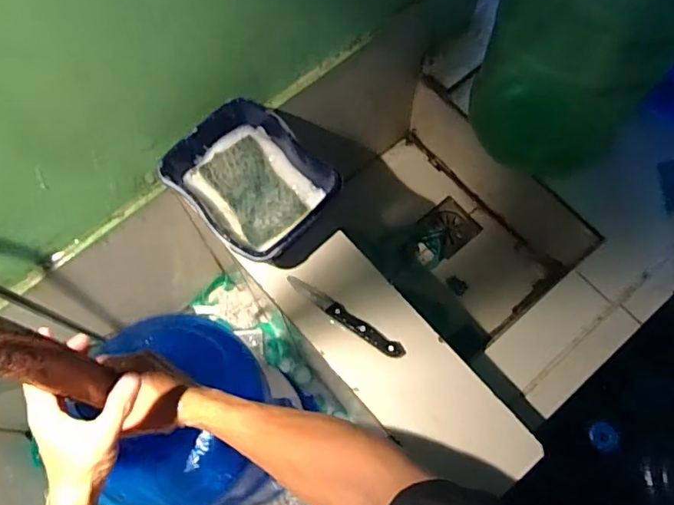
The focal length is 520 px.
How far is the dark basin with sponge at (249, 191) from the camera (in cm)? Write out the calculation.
Opposite edges: (196, 126), (305, 232)
True size parallel to the image plane ≈ 20.1 cm
Size in the image = √((305 − 196)² + (232 − 126)²) = 152 px
Distance from the camera = focal length × true size ÷ size in the image = 520 × 20.1 ÷ 152 = 68.8 cm
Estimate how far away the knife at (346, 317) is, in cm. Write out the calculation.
Opposite edges: (287, 278), (403, 356)
True size parallel to the image plane ≈ 18.1 cm
Size in the image = √((403 − 287)² + (356 − 278)²) = 140 px
Distance from the camera = focal length × true size ÷ size in the image = 520 × 18.1 ÷ 140 = 67.2 cm
